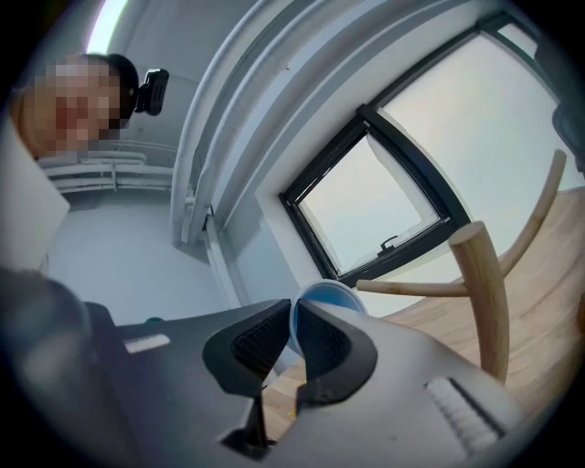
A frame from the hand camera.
From the camera, how far is the peg at <411, 289>? Answer: Approximately 7.6 cm
Depth-wise, which is further back, the point at <207, 271> or the point at <332, 228>? Answer: The point at <207, 271>
Distance of the point at <407, 218> from the lens? Answer: Approximately 70.3 cm
Is the point at <256, 115> further away from the camera than the point at <181, 149>? (Y/N) Answer: Y
Which one is more distant from the lens: the point at <202, 225> or the point at <258, 137>? Answer: The point at <202, 225>
Could you work out the distance between the peg at <411, 289> and the point at <332, 228>? Answer: Approximately 98.6 cm
Measure the straight-line distance from the point at <407, 218> to the point at <258, 137>. Answer: Approximately 112.5 cm
